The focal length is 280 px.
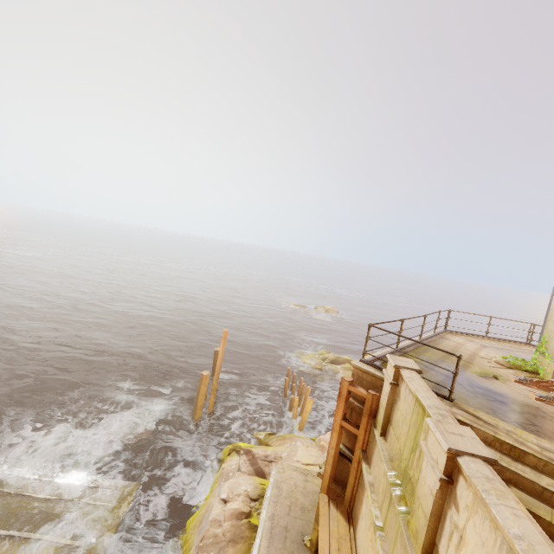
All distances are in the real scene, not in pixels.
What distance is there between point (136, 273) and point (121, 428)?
54.1 meters

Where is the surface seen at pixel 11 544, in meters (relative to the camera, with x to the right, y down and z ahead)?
(-8.37, 8.42, 8.73)

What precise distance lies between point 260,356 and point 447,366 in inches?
887

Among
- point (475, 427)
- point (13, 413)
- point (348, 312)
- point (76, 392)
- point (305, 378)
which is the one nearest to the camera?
point (475, 427)

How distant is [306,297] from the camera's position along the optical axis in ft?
230

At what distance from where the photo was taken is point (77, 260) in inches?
2623

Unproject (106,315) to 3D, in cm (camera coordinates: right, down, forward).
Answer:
(-2024, 458, 3297)

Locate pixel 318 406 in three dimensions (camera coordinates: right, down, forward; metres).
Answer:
(3.20, 9.87, 21.12)

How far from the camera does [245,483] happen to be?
35.5 ft

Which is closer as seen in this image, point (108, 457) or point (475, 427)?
point (475, 427)

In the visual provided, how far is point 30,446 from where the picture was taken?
12.7 metres

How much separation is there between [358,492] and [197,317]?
113 ft

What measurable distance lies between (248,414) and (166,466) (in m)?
6.19

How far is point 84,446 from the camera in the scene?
43.3ft

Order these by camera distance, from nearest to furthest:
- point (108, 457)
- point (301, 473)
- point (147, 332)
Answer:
point (301, 473)
point (108, 457)
point (147, 332)

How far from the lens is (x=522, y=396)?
6.60 m

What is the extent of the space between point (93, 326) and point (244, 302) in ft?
87.5

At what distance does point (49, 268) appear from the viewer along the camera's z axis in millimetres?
53031

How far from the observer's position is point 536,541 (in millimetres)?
2148

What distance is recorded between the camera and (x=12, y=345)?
2242 centimetres

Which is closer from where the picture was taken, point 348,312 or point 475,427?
point 475,427

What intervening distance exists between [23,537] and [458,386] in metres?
13.9

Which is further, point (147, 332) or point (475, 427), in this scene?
point (147, 332)
